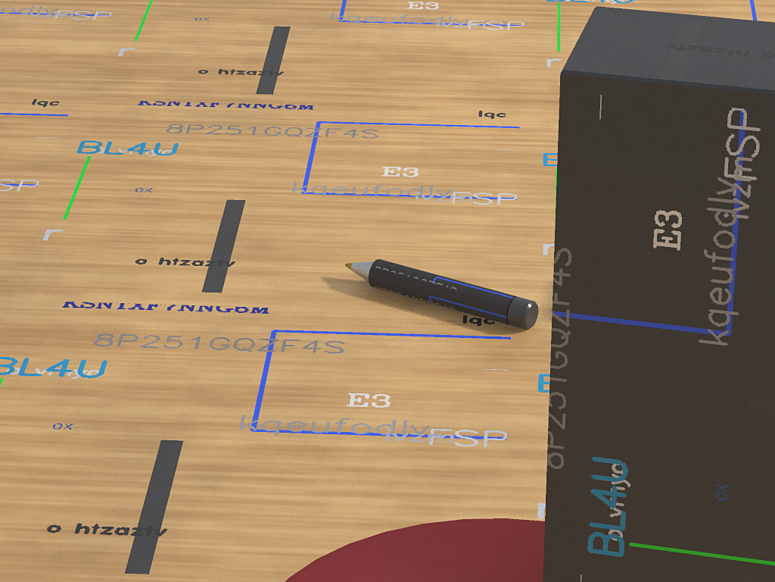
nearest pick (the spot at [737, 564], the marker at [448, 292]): spot at [737, 564]
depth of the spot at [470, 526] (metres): 1.064
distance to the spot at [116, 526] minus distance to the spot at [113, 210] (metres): -0.277
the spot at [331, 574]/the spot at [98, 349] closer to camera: spot at [331, 574]
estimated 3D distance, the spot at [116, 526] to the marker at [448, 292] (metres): 0.241
